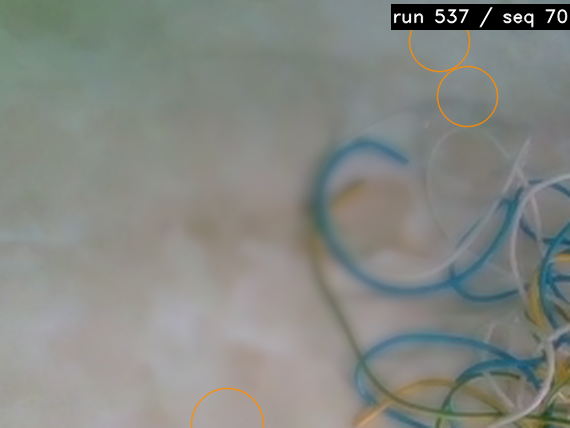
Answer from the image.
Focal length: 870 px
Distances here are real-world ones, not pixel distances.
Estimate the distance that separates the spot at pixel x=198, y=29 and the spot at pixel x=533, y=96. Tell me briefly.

Around 128 mm, point to point.

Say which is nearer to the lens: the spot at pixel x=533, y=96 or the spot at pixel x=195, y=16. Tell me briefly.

Looks like the spot at pixel x=195, y=16.

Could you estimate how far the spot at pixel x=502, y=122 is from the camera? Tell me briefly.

Looks like 298 mm.

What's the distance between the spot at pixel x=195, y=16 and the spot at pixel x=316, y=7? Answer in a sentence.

It comes to 42 mm.

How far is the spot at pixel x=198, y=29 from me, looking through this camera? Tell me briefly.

Approximately 254 mm.

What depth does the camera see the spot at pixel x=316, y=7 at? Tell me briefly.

Around 273 mm.

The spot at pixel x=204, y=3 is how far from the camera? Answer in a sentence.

I'd say 256 mm.

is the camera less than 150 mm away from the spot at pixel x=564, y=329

No

